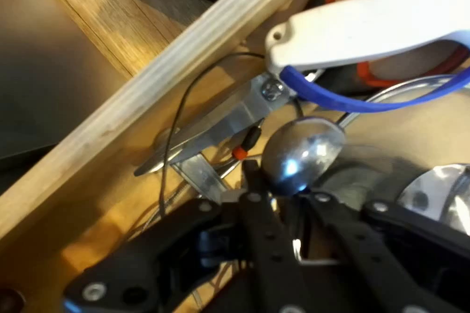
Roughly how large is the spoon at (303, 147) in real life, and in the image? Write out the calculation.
Real size ≈ 3.4 cm
Edges: (269, 182), (330, 121)
Size in pixels = √((330 - 269)² + (182 - 121)²) = 86 px
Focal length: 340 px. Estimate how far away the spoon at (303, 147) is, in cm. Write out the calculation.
Distance from the camera = focal length · real size / size in pixels = 340 · 3.4 / 86 = 13.4 cm
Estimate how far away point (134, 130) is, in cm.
14.5
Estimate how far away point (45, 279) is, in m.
0.224
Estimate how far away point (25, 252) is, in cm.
22.1
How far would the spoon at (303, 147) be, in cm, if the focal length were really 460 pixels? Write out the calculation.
Distance from the camera = focal length · real size / size in pixels = 460 · 3.4 / 86 = 18.2 cm
